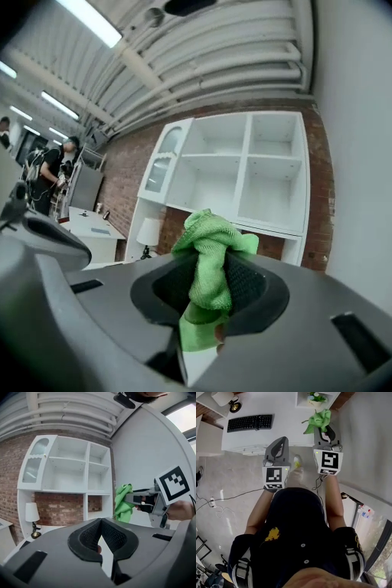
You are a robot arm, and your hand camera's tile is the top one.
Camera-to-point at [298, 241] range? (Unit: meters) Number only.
0.314

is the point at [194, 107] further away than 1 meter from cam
Yes

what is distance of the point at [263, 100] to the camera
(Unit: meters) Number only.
0.860

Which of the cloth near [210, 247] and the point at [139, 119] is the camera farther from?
point at [139, 119]

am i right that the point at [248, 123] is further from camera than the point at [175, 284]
Yes

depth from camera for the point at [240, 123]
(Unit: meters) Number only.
0.657

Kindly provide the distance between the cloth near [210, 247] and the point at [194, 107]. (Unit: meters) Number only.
1.737

